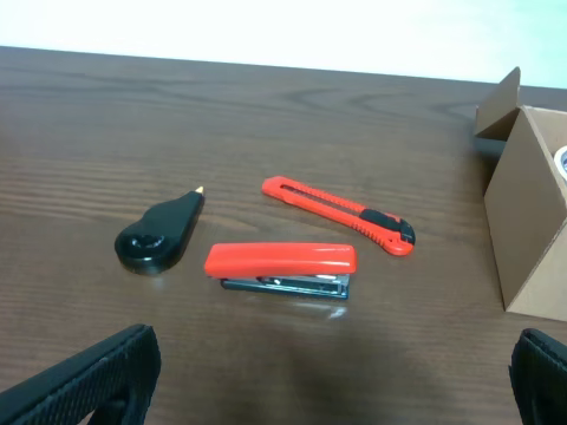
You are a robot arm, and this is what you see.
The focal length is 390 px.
Input: Mirror this picture across its horizontal midline: is the red box cutter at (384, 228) now left or right of centre?
Output: right
Input: Does dragging the red box cutter rightward take it away from the middle of the image?
Output: yes
